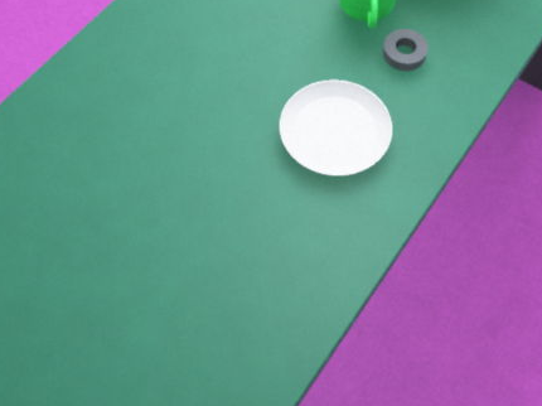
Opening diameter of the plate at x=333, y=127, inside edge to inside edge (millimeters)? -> Approximately 156mm.
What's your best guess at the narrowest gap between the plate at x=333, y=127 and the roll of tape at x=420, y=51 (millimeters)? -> Approximately 69mm.
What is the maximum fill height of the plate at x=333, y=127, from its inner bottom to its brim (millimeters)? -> Approximately 15mm.
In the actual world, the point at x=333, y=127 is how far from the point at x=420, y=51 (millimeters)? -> Approximately 187mm.
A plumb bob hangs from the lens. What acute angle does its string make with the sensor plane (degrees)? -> Approximately 64 deg.
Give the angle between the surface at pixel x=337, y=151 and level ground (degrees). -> Approximately 0 deg.
